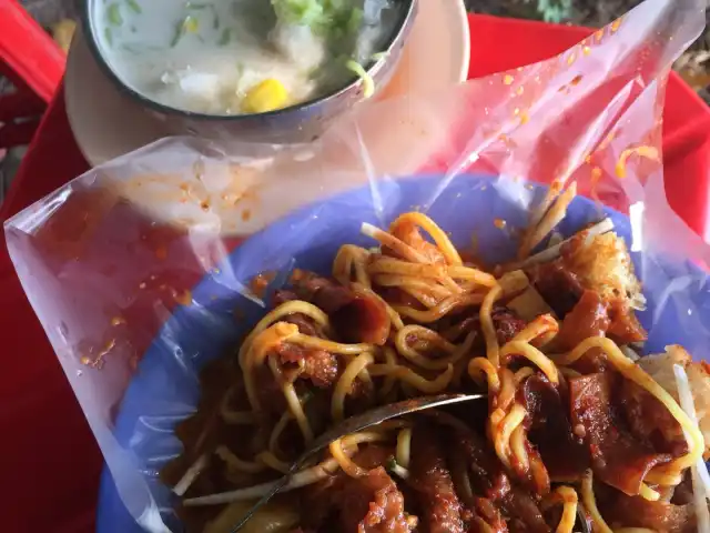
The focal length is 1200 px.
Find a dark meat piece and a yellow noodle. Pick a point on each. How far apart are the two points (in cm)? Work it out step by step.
Dark meat piece: at (609, 434), depth ≈ 32.7 cm
Yellow noodle: at (652, 390), depth ≈ 32.5 cm
Gap across the image ≈ 1.7 cm
Depth gap = 32.7 - 32.5 = 0.2 cm
Distance = √(gap across the image² + depth gap²) = √(1.7² + 0.2²) = 1.7 cm
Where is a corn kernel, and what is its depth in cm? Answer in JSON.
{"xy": [265, 97], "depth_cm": 36.3}
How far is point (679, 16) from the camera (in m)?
0.36
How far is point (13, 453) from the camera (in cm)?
36.4
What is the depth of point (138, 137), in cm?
37.2
